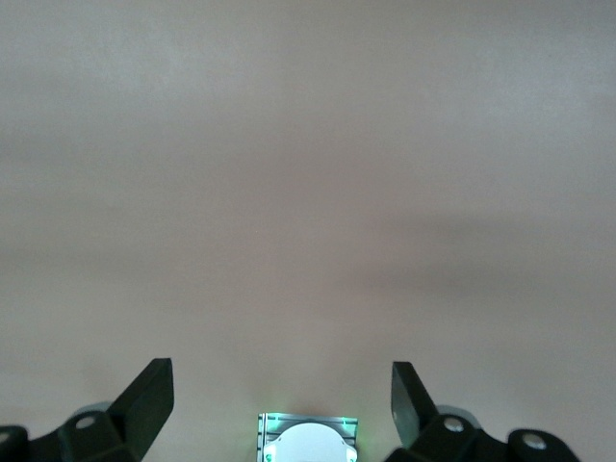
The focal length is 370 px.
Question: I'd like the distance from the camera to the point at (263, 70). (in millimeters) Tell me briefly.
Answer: The range from the camera to the point at (263, 70) is 547 mm.

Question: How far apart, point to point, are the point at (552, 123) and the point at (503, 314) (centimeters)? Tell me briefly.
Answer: The point at (552, 123) and the point at (503, 314) are 33.0 cm apart.

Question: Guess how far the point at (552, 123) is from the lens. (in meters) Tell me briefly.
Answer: Along the camera's viewing axis, the point at (552, 123) is 0.570 m out.

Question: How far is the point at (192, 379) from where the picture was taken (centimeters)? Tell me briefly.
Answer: From the viewpoint of this photo, the point at (192, 379) is 70.5 cm away.

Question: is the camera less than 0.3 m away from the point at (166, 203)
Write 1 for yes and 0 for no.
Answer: 0

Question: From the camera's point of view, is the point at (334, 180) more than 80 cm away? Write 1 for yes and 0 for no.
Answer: 0

